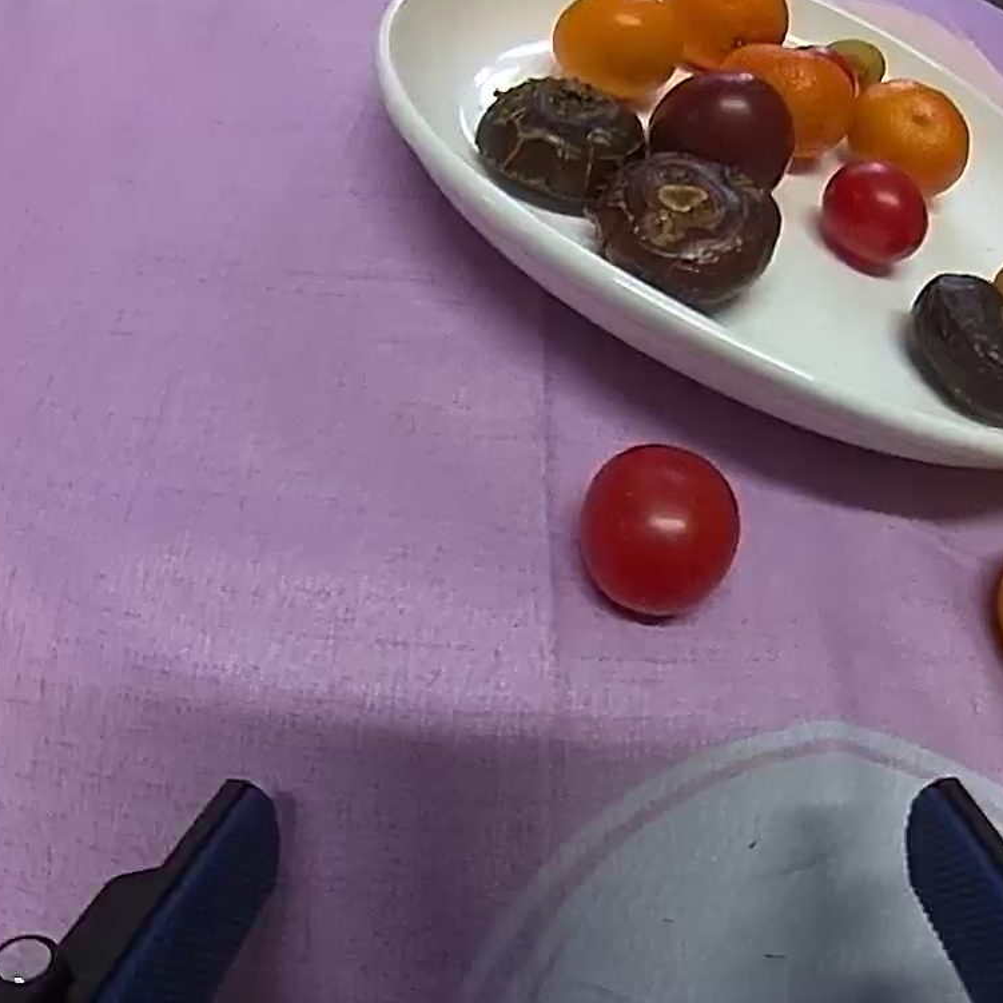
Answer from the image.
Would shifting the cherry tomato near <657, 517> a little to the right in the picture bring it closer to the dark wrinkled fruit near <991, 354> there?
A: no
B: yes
B: yes

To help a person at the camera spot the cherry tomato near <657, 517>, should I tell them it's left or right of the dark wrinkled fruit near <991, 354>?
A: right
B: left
B: left

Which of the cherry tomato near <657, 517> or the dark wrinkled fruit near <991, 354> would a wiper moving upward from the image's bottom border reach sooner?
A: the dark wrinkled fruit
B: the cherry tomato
B: the cherry tomato

